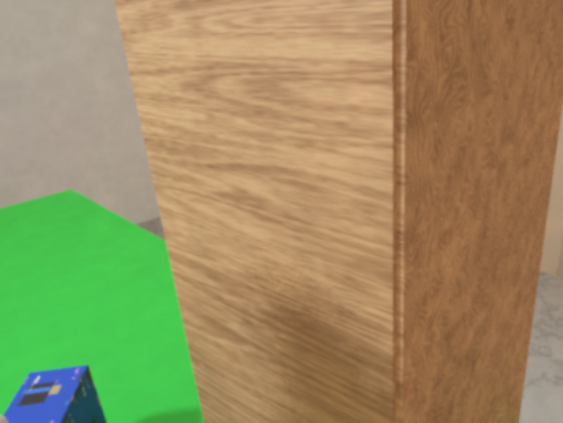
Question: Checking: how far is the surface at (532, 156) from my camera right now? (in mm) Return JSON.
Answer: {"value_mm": 397}

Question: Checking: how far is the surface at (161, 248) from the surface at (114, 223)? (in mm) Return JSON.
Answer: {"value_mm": 260}

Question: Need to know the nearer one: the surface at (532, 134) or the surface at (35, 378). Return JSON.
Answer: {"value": "surface at (532, 134)"}

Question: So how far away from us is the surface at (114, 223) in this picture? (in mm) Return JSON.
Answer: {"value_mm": 1440}

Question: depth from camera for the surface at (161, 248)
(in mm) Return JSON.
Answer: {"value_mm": 1254}

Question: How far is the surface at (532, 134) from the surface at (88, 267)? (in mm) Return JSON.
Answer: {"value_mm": 1060}

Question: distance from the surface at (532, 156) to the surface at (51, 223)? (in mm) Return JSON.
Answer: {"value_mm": 1398}

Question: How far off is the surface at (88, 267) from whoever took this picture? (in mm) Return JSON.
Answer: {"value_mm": 1194}

